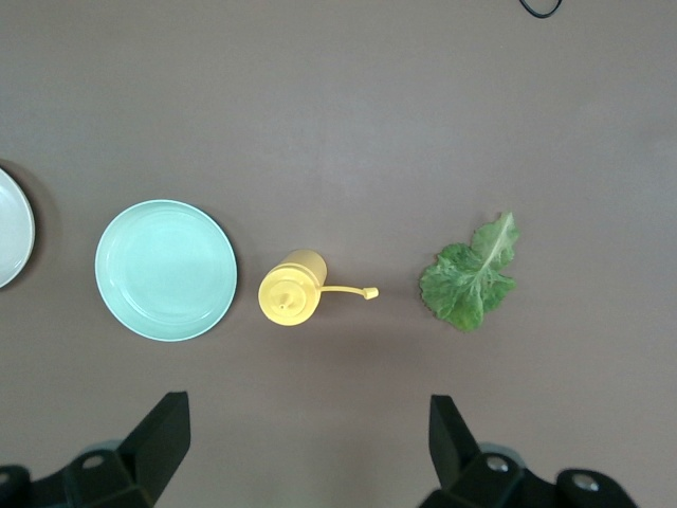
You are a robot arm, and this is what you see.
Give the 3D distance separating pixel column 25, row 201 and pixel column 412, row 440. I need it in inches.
about 25.6 inches
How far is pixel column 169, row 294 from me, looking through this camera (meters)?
about 0.585 meters
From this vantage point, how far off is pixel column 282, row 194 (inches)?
about 22.4 inches
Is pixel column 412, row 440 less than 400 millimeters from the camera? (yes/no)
no
